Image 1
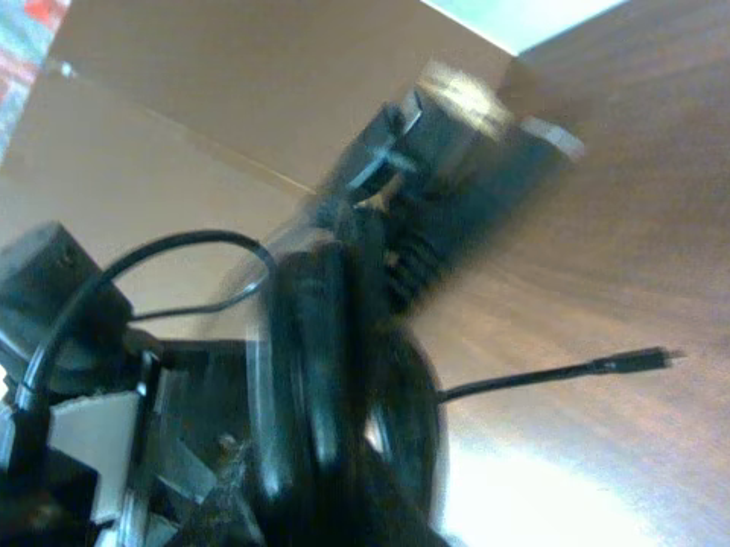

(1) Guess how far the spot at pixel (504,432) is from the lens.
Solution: 55.8 centimetres
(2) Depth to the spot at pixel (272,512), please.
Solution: 6.2 centimetres
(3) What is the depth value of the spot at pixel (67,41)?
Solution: 79.4 centimetres
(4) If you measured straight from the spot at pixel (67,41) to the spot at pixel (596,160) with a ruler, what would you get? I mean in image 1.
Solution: 84.7 centimetres
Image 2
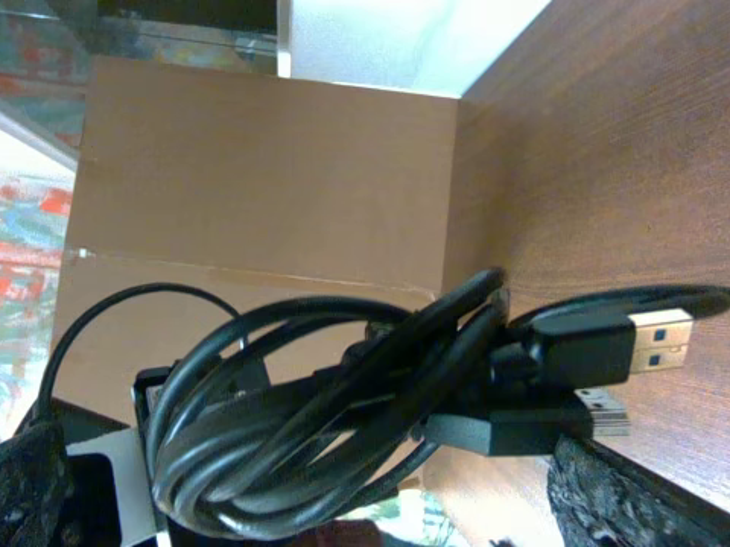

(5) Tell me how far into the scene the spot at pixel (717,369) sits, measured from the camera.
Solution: 39.8 centimetres
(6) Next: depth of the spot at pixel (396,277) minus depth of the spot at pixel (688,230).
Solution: 56.3 centimetres
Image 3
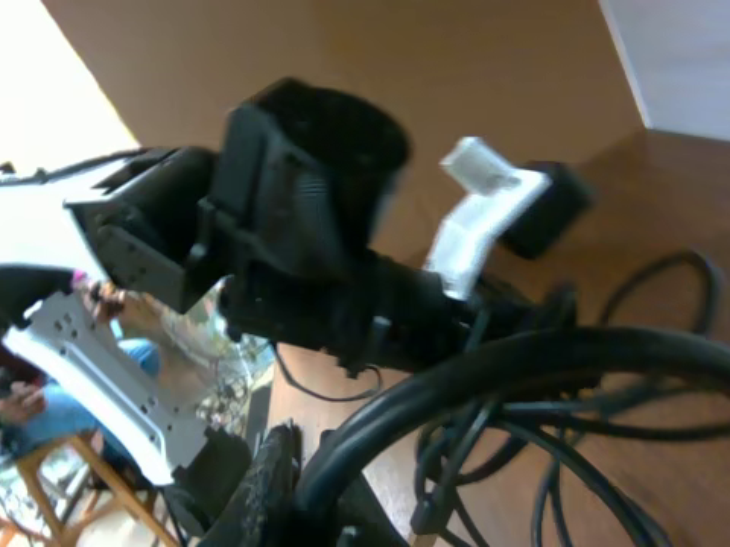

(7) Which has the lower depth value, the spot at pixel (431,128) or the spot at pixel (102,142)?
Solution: The spot at pixel (431,128)
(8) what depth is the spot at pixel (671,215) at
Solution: 70.0 centimetres
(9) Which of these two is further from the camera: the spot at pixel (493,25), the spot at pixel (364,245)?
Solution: The spot at pixel (493,25)
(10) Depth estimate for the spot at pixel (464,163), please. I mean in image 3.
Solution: 26.6 centimetres
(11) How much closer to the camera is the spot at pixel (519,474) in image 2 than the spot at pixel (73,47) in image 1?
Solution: 13.9 centimetres
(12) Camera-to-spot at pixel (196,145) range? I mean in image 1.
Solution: 86.3 centimetres
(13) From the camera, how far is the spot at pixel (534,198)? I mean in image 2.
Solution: 70.1 centimetres
